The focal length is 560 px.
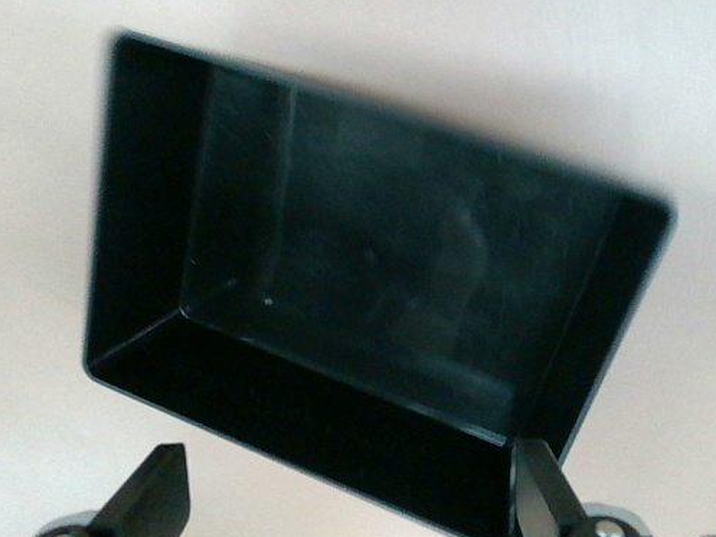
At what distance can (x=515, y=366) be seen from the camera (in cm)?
38.3

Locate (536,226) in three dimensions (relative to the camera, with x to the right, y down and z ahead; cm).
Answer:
(11.4, -2.7, 34.9)

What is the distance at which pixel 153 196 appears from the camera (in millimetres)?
380

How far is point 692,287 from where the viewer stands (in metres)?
0.343

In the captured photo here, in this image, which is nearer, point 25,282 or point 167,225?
point 167,225

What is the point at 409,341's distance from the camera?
0.404 metres

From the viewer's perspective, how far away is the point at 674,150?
1.059 ft

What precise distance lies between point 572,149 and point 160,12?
0.309 m

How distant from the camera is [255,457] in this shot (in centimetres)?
49.3

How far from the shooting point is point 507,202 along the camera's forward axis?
13.79 inches

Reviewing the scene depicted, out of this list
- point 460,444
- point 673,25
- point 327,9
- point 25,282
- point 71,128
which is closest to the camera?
point 673,25

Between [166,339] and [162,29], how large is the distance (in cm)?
23.0

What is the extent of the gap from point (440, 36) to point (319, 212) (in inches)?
5.62

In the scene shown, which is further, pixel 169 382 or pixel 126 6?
pixel 126 6

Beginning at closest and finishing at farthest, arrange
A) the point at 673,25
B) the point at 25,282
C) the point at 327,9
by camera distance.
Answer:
the point at 673,25 < the point at 327,9 < the point at 25,282

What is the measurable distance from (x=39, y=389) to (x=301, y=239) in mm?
347

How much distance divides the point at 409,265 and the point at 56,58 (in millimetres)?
328

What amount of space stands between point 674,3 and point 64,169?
470mm

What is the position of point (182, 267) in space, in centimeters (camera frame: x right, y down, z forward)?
(-13.5, -0.1, 43.7)

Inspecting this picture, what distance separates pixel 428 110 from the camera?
366 mm

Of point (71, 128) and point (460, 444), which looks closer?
point (460, 444)

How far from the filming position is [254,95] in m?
0.381

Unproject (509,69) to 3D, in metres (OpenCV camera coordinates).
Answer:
(0.095, -0.125, 0.341)
